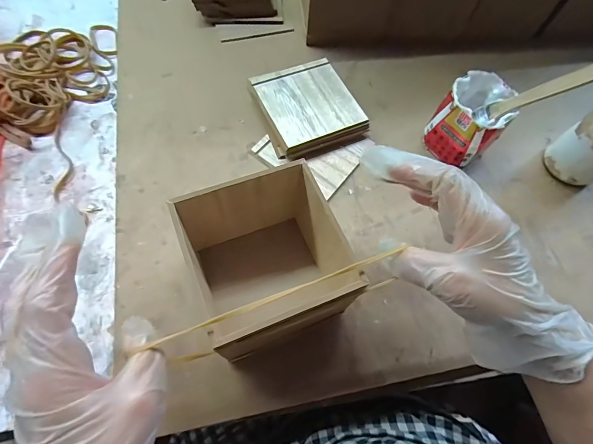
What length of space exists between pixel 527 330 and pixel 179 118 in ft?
1.32

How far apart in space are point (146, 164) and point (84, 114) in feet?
0.37

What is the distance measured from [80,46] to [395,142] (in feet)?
1.38

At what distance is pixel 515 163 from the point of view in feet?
1.37

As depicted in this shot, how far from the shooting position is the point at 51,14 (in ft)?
1.57

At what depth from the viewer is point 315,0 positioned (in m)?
0.42

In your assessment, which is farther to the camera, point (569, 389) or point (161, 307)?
point (161, 307)

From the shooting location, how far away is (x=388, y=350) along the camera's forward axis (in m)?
0.32

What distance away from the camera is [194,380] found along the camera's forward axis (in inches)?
11.75

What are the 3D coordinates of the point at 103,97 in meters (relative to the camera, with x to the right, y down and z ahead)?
(-0.239, -0.154, 0.425)

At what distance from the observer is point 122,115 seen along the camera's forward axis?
41.3 cm

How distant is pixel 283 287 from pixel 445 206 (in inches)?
6.46

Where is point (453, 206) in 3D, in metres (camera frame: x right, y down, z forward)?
(0.103, -0.010, 0.227)

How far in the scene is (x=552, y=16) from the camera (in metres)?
0.47

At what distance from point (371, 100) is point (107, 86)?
1.101 ft

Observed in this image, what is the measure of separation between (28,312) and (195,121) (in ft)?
0.97

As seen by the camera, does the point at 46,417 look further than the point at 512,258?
No

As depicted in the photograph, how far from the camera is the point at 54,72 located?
1.373 feet

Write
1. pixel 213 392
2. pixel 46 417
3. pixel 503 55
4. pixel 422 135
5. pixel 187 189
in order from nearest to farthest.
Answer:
pixel 46 417, pixel 213 392, pixel 187 189, pixel 422 135, pixel 503 55

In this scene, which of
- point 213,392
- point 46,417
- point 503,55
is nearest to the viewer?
point 46,417

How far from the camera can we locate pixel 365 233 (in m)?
0.37

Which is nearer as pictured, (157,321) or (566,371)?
(566,371)

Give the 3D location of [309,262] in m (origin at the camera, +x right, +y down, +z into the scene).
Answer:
(0.013, 0.040, 0.343)
